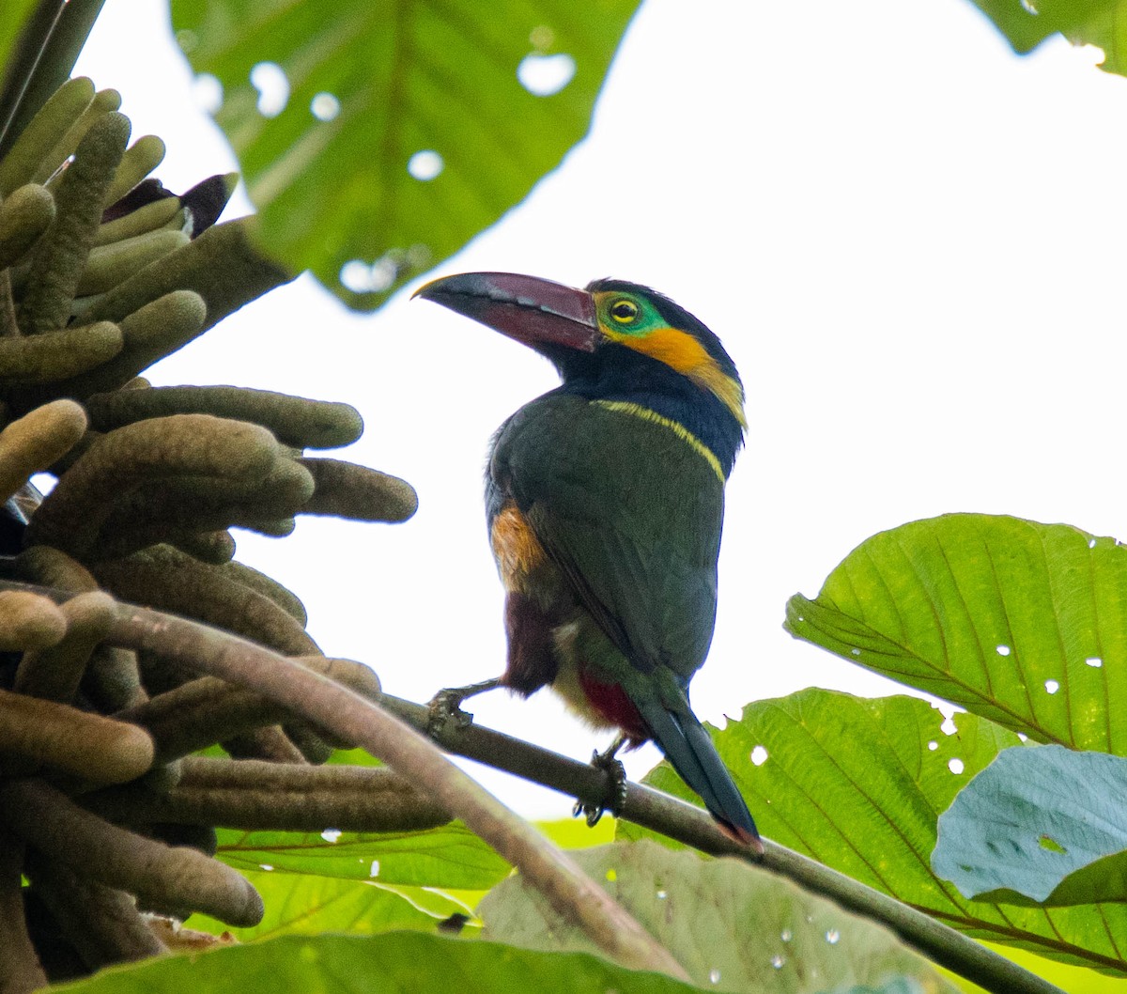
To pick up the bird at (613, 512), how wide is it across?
9.6 centimeters
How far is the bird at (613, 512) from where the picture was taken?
85.4 centimeters
